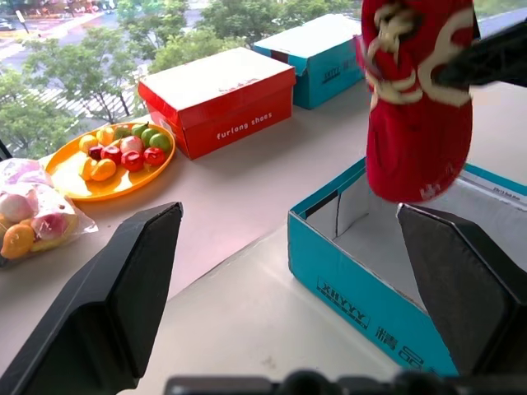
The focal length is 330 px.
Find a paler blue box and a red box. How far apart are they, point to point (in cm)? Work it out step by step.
Paler blue box: pixel (317, 53), depth: about 50.9 cm
Red box: pixel (217, 99), depth: about 44.5 cm
Difference across the image: about 17.5 cm
Depth difference = 50.9 - 44.5 = 6.4 cm
Distance = sqrt(difference across the image^2 + depth difference^2) = sqrt(17.5^2 + 6.4^2) = 18.6 cm
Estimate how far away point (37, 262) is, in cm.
37.4
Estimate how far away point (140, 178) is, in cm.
45.9
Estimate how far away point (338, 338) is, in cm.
26.8
